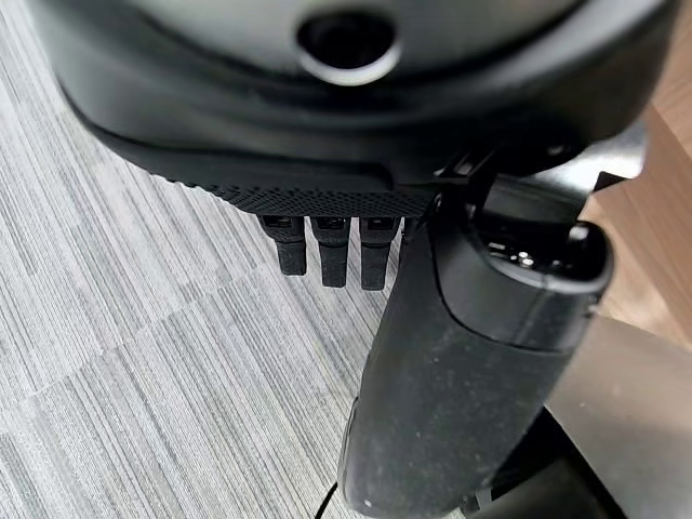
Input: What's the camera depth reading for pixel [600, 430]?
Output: Approx. 13.7 cm
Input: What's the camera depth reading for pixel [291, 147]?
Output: Approx. 5.7 cm
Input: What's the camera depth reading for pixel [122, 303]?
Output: Approx. 65.5 cm
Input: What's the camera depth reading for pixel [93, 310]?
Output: Approx. 65.2 cm
